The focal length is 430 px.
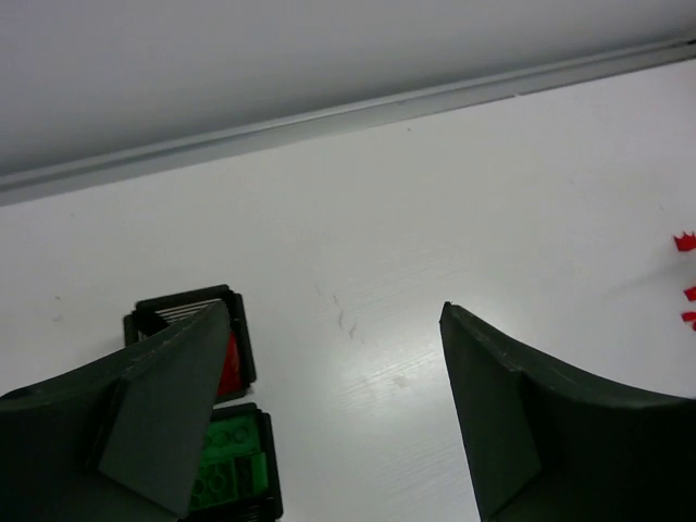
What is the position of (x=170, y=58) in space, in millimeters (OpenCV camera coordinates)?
(-167, -187, 389)

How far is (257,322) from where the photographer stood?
426 millimetres

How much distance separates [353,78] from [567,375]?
0.50 m

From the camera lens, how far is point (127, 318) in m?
0.30

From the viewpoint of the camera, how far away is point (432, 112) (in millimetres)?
559

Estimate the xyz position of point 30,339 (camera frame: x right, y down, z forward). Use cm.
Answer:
(-29.2, 7.1, 38.3)

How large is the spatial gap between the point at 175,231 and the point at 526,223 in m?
0.41

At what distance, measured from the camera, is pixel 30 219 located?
0.42m

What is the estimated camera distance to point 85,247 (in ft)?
1.38

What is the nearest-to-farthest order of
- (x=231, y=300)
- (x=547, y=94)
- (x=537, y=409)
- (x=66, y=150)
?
(x=537, y=409) → (x=231, y=300) → (x=66, y=150) → (x=547, y=94)

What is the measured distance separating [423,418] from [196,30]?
41.9cm

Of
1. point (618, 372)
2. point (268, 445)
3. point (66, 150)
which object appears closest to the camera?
point (268, 445)

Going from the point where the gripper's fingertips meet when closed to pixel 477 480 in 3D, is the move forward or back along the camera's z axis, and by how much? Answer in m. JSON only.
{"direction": "back", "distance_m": 0.038}

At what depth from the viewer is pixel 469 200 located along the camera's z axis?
522 mm

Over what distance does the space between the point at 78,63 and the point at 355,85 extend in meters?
0.29

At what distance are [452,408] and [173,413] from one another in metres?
0.38

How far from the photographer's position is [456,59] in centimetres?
55.6

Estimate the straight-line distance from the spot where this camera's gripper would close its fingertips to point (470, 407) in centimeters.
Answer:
5.6

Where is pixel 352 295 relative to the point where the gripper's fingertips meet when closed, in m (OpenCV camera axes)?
(0.008, 0.017, 0.305)

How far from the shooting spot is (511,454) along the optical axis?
0.09 meters

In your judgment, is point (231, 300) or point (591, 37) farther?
point (591, 37)

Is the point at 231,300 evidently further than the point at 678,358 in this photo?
No

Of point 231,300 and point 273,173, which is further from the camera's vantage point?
point 273,173

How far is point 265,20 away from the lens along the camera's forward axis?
39.1 cm

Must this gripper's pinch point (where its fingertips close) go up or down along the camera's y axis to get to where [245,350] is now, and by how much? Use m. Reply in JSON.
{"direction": "down", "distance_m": 0.047}

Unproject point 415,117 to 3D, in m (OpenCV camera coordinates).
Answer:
(0.083, -0.186, 0.551)

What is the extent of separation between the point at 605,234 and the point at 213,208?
482 millimetres
